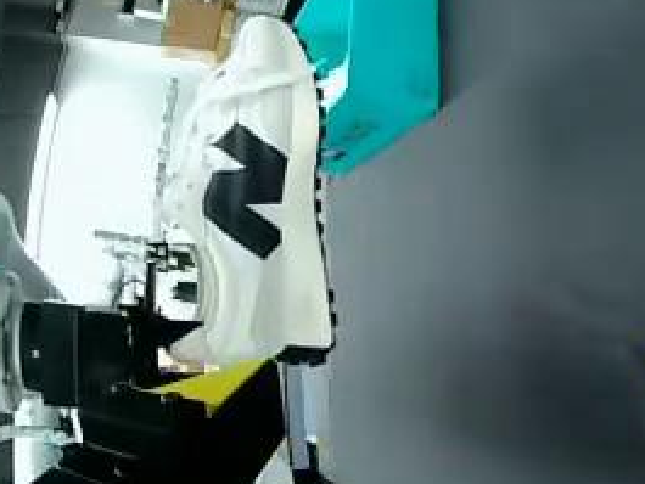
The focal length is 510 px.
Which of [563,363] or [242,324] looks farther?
[563,363]

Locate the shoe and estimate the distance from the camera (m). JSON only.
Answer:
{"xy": [244, 205], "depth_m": 0.366}

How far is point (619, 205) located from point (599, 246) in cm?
4.2

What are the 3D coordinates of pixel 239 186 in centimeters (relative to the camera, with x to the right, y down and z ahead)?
(-6.1, -3.9, 36.8)

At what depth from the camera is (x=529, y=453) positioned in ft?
1.531

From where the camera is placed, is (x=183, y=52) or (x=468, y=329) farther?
(x=183, y=52)

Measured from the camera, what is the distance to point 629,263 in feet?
1.184

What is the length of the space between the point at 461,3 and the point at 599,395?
528 millimetres

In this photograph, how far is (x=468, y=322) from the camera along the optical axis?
23.02 inches

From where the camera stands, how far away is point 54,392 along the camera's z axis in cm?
29.9

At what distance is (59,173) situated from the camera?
14.827 feet

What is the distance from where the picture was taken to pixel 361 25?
63.9cm

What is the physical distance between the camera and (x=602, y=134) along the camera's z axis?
1.283 ft

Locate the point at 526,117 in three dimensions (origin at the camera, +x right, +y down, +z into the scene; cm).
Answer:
(21.2, -13.0, 49.3)

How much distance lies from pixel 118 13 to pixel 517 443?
5.381 metres

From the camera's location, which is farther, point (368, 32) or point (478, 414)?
point (368, 32)

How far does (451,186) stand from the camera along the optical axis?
0.633m

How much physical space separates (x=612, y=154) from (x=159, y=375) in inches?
15.87
